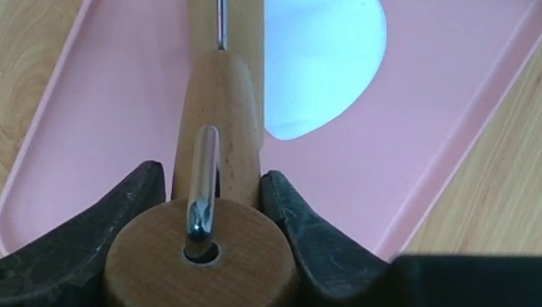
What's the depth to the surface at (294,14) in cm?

Maybe 24.3 cm.

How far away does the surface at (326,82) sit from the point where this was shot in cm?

Around 26.5 cm.

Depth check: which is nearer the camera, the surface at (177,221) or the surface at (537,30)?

That would be the surface at (177,221).

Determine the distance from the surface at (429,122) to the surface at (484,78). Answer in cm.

Somewhere around 3.9 cm.

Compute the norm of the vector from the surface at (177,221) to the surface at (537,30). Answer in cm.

That's roughly 27.8 cm.

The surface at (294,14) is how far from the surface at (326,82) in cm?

Roughly 3.9 cm in a straight line.

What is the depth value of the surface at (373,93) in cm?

Approximately 28.2 cm.

